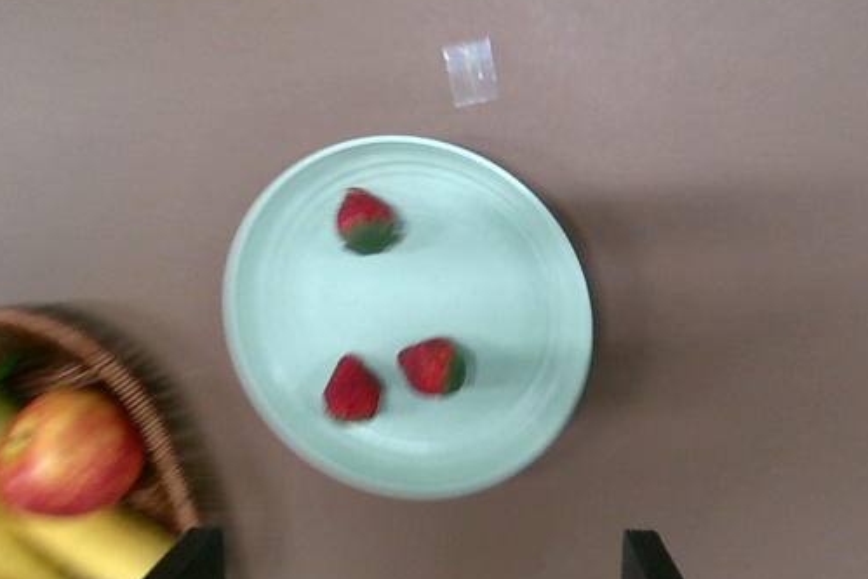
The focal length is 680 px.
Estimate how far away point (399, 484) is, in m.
0.382
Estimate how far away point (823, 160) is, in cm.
31.9
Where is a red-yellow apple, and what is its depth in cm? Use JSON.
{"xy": [65, 452], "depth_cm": 36.1}
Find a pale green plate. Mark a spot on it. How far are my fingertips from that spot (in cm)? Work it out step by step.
Where the fingertips would meet: at (425, 544), depth ≈ 16.4 cm
Pale green plate: at (489, 239), depth ≈ 35.3 cm
Ahead = object depth − fingertip depth = 35.3 − 16.4 = 18.9 cm
Right of the fingertips ≈ 2.2 cm
Down from the fingertips ≈ -8.8 cm
Distance = √(ahead² + right² + down²) = √(18.9² + 2.2² + (-8.8)²) = 21.0 cm
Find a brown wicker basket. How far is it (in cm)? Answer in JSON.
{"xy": [89, 359], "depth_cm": 38.2}
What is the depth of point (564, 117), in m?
0.335
